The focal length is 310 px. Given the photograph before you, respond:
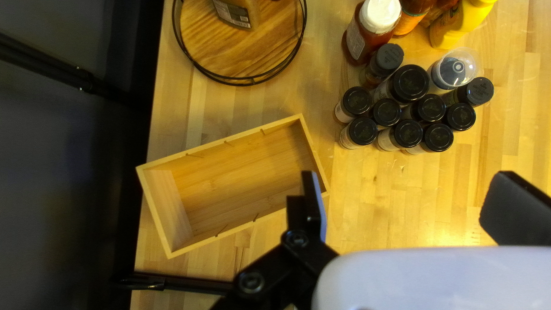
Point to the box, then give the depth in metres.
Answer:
(230, 139), 0.488 metres

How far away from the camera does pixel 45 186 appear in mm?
538

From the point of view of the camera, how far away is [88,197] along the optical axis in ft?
2.114

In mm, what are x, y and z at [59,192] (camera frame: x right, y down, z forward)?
(-405, 70, 569)

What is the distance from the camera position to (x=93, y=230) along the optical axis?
2.176 ft

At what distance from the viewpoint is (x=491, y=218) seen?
0.470 feet

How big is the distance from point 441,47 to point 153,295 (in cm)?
71.4

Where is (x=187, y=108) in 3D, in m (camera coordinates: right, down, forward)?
(-0.171, -0.090, 0.590)

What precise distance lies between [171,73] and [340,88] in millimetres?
327

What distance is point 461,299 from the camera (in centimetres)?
6.7

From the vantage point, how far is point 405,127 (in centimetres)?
46.9

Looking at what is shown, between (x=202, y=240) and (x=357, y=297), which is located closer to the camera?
(x=357, y=297)

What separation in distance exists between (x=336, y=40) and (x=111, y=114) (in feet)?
1.737

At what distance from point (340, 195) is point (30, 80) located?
56.6cm

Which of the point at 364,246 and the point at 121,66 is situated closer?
the point at 364,246

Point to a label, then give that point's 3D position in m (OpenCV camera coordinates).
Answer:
[356,44], at (0.137, -0.187, 0.520)

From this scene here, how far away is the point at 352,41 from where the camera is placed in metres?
0.527

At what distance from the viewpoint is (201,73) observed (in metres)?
0.566
